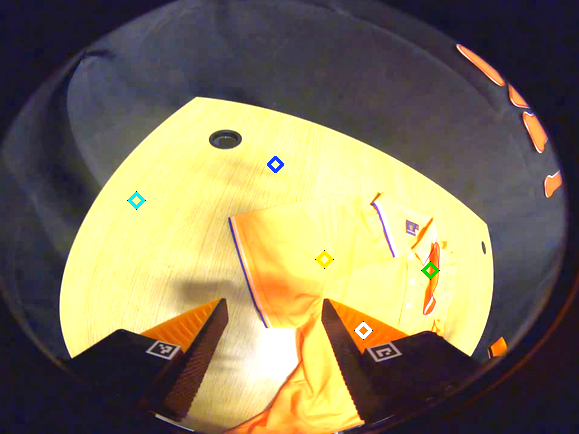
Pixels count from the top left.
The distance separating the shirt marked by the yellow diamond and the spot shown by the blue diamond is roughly 6.5 in.
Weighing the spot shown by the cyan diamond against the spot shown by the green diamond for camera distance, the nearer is the spot shown by the cyan diamond.
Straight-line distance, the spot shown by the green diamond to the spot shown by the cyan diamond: 19.2 in.
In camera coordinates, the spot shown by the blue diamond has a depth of 10.7 in.
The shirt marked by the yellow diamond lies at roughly 9.1 in from the camera.
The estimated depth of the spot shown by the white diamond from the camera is 3.6 in.
